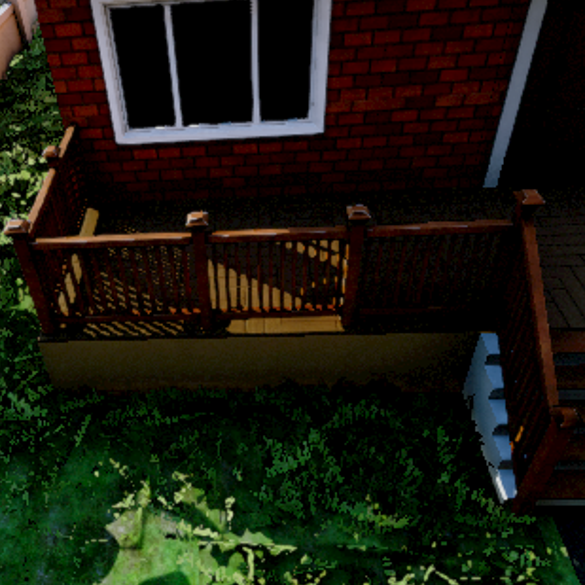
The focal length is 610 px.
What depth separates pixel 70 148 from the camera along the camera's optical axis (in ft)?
17.7

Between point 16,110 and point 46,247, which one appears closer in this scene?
point 46,247

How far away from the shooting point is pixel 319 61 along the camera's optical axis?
17.8 feet

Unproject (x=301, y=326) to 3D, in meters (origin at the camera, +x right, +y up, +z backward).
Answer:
(0.04, -0.26, -4.92)

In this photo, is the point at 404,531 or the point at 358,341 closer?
the point at 404,531

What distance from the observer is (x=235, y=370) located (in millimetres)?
5095

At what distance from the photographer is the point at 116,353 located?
4858mm

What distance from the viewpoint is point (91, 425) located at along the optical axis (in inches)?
196

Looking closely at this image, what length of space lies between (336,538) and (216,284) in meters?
2.00

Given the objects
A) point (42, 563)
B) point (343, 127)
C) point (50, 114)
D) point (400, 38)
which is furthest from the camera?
point (50, 114)

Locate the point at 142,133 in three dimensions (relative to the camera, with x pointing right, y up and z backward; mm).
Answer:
(-1481, 1558, -5701)

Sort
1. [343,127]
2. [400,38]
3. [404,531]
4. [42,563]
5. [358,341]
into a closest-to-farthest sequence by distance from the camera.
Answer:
[42,563] < [404,531] < [358,341] < [400,38] < [343,127]

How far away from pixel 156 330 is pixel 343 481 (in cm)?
185

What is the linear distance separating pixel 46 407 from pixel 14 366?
65 centimetres

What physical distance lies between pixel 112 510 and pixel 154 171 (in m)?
3.27

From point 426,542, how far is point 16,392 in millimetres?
3550

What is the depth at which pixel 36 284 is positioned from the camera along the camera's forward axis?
4.37m

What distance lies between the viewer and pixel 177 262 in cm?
548

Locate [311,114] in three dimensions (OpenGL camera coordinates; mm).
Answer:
(137, 1687, -5774)

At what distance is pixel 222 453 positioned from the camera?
192 inches

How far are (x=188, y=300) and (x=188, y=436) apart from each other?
3.84ft

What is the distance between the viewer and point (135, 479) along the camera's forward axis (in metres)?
4.63

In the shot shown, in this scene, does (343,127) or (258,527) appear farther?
(343,127)
